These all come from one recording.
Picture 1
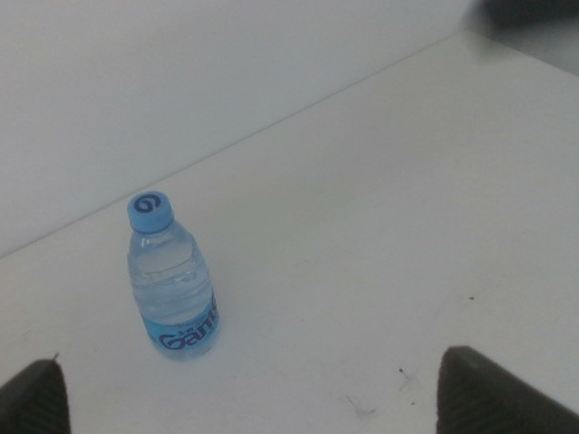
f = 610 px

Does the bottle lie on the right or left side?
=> Left.
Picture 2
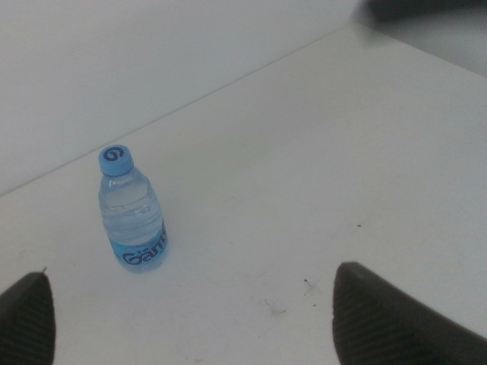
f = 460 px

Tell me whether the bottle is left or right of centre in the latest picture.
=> Left.
